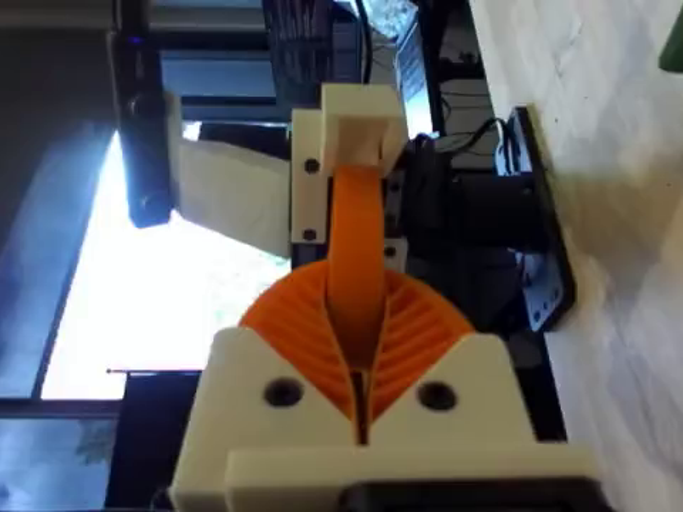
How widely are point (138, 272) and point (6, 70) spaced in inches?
61.14

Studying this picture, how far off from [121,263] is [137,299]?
0.673 ft

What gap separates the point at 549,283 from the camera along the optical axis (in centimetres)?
38.7

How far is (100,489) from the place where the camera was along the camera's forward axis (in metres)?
2.181

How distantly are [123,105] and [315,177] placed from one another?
136 millimetres

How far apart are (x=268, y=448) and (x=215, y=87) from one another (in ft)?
10.529

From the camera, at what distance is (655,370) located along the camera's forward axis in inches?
10.79

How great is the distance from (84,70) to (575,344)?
3.306 metres

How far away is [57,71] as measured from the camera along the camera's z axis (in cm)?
298.4

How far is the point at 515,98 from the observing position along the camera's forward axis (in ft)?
1.595

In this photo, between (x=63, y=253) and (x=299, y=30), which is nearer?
(x=299, y=30)

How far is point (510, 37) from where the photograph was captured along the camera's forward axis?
50.0 cm

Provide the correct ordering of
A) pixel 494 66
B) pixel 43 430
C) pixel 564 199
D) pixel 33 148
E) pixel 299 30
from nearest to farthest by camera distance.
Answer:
pixel 564 199 → pixel 494 66 → pixel 299 30 → pixel 43 430 → pixel 33 148

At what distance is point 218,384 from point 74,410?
2.510 meters

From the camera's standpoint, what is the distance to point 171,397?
1864mm

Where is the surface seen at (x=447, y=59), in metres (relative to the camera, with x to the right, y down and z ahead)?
(0.214, -0.399, 1.044)

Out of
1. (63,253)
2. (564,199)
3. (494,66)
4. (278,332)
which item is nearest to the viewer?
(278,332)

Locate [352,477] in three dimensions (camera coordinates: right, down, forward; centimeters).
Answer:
(0.2, 4.1, 9.7)

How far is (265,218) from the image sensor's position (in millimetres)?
311

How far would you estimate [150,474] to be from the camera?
1.731 metres

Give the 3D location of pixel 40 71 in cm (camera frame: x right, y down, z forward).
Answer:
(-172.8, -106.0, 298.0)

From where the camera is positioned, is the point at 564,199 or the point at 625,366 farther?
the point at 564,199

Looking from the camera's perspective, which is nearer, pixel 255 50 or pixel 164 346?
pixel 164 346
